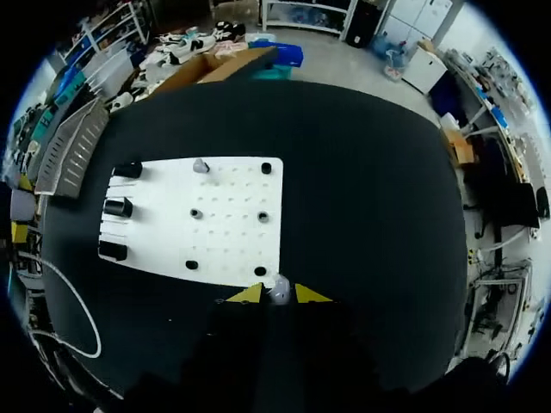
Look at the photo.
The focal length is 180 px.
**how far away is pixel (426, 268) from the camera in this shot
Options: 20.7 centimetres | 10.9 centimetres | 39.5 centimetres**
20.7 centimetres

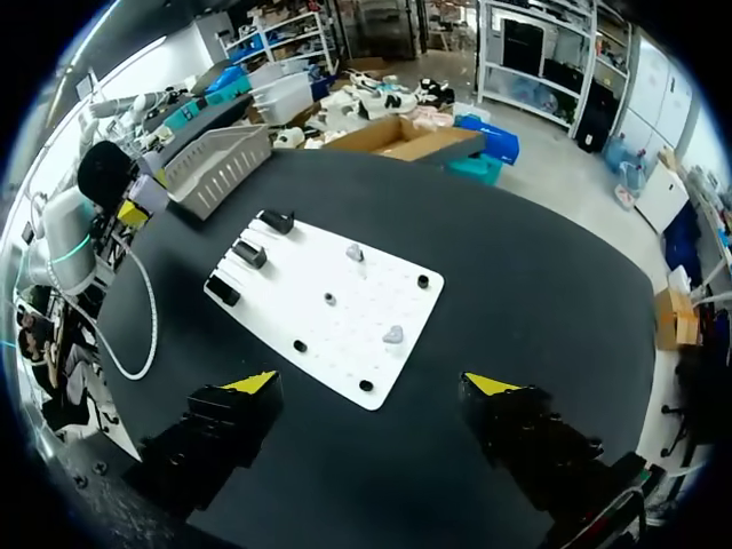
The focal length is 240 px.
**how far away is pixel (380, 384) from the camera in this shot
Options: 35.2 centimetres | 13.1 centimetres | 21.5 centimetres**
21.5 centimetres

